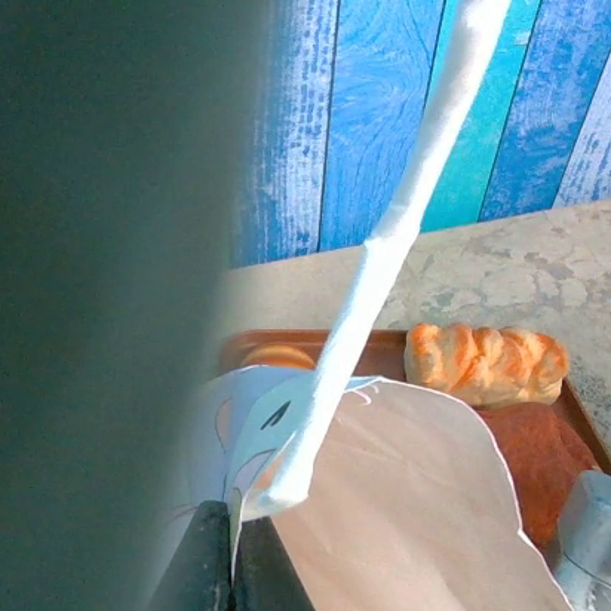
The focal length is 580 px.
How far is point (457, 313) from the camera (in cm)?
51.3
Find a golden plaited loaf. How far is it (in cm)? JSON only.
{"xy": [488, 367], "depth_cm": 40.8}
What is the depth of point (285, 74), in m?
0.479
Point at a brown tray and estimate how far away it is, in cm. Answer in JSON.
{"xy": [380, 359], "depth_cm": 46.7}
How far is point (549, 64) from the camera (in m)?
0.539
